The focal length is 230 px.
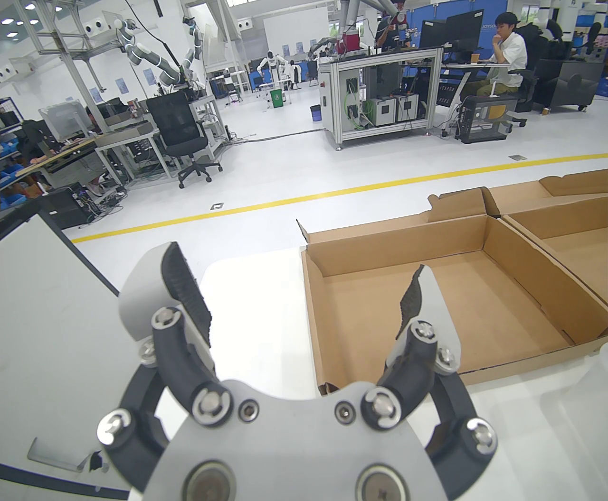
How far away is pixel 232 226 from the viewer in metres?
1.99

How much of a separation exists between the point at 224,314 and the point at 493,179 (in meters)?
2.47

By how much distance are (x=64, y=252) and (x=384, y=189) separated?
2098mm

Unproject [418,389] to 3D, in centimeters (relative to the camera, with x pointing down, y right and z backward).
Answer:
(4.2, 3.8, -6.8)

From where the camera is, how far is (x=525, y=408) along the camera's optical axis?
0.21 metres

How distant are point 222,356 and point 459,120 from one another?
3443 millimetres

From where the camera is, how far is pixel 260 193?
7.813 feet

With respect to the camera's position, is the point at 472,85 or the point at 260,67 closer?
the point at 472,85

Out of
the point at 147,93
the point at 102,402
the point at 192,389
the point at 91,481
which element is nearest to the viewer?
the point at 192,389

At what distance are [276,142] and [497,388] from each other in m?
4.00

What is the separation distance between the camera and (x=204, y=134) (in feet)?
9.77

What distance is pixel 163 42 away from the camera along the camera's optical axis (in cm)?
292.6

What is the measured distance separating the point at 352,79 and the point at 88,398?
3.32m

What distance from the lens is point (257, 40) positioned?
5.09 m

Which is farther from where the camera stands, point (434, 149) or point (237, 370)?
point (434, 149)

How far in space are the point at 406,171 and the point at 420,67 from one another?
167.8cm

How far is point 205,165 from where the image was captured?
3035 millimetres

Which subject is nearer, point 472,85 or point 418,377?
point 418,377

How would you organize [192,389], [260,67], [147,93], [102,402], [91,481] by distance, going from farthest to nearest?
[260,67] → [147,93] → [102,402] → [91,481] → [192,389]

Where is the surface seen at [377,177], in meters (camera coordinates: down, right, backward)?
(-0.750, 0.794, -2.208)

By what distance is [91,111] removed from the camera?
3.11m

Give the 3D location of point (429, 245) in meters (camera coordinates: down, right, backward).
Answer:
(-0.014, 0.229, -0.386)

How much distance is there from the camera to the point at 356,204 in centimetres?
192.4
